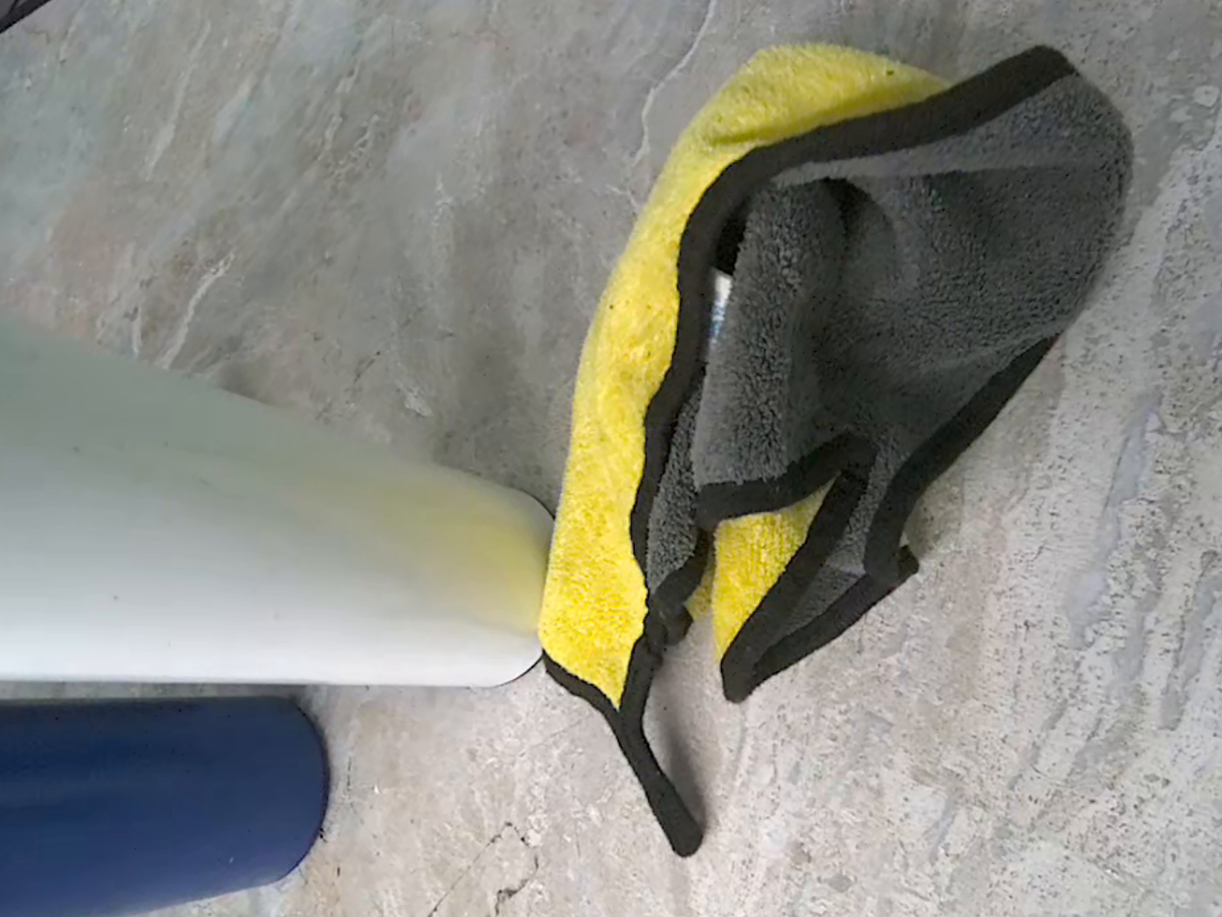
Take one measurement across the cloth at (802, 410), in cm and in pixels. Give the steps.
Real size ≈ 9.5 cm
Edges: (608, 285), (927, 490)
Apparent size = √((927 - 608)² + (490 - 285)²) = 379 px
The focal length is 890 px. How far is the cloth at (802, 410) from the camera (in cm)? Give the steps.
Depth = focal length × real size / apparent size = 890 × 9.5 / 379 = 22.3 cm
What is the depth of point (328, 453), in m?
0.221
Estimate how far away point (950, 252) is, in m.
0.219
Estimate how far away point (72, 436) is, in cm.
15.8
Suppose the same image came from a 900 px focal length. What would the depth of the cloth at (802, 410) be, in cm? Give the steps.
Depth = focal length × real size / apparent size = 900 × 9.5 / 379 = 22.6 cm
